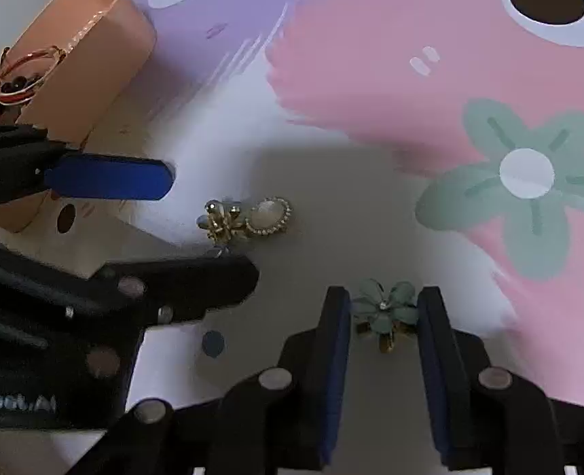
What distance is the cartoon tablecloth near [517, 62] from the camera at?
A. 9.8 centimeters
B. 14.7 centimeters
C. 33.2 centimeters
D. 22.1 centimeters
B
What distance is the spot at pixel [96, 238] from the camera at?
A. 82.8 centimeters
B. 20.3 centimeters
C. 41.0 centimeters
B
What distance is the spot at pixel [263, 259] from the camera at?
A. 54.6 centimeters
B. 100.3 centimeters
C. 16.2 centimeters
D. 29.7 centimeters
C
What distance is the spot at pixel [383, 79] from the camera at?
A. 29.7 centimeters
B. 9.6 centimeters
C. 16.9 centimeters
C
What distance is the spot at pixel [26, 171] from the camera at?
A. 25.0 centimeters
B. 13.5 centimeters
B
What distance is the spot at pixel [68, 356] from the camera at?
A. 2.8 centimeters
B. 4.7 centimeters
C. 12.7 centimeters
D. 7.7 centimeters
D
